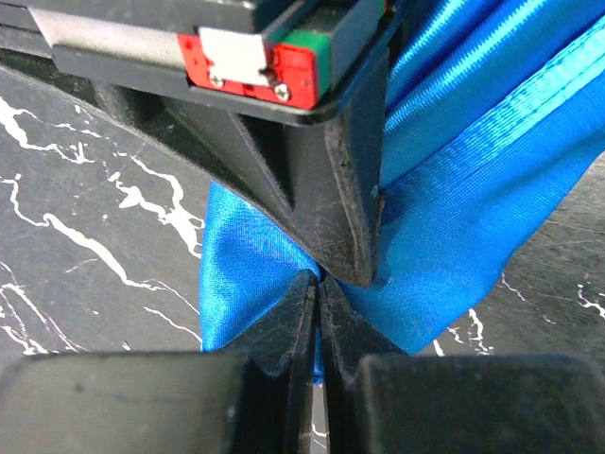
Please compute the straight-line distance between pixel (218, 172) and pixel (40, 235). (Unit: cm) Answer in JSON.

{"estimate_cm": 14.0}

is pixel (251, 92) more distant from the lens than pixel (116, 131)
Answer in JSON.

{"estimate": false}

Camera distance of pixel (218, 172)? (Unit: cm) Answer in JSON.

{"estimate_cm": 11.1}

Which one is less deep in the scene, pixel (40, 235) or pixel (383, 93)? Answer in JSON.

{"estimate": "pixel (383, 93)"}

